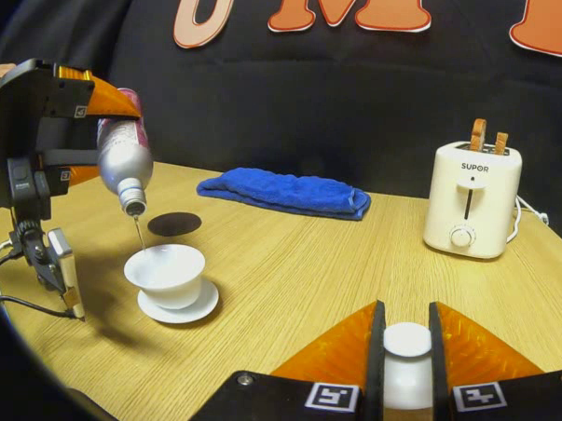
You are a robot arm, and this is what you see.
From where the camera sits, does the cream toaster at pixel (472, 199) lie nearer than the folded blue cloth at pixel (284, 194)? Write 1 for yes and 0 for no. 1
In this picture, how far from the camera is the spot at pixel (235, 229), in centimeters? 48.8 centimeters
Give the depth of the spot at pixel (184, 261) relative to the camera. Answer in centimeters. 29.3 centimeters
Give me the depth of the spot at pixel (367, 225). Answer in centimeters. 48.9 centimeters
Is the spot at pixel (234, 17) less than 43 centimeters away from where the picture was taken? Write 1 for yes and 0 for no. 0
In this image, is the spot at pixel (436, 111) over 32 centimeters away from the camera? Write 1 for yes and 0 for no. 1
